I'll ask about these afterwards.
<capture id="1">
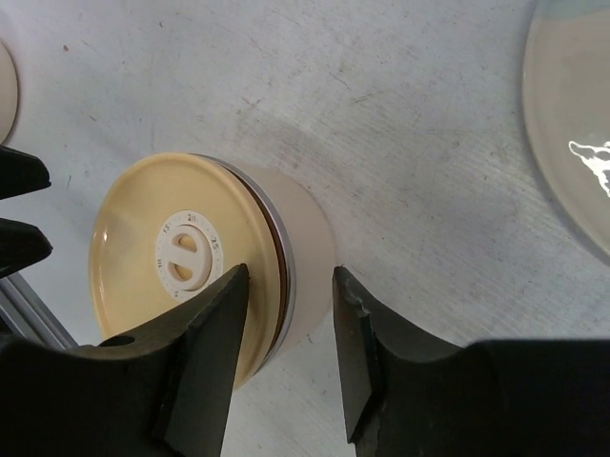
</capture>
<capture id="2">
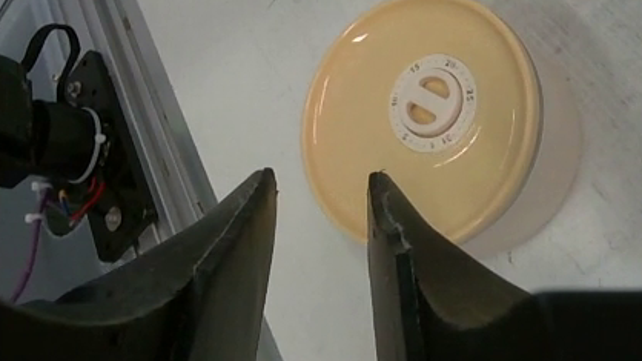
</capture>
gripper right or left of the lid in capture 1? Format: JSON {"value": "right"}
